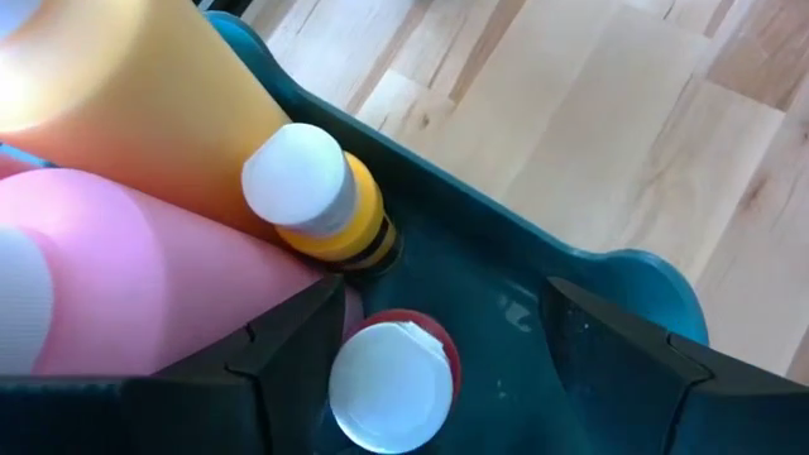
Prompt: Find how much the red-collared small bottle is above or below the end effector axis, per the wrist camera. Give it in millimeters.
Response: 4 millimetres down

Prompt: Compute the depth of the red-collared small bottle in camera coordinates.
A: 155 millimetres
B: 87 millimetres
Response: B

